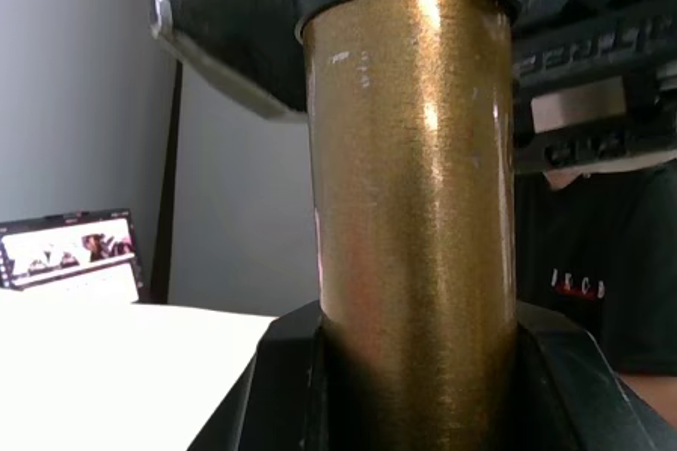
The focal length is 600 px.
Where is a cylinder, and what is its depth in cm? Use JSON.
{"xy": [407, 68], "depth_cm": 7.0}
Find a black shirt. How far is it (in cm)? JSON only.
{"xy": [615, 257], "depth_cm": 73.3}
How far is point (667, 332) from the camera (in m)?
0.67
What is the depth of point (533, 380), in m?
0.07
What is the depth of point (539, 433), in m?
0.07
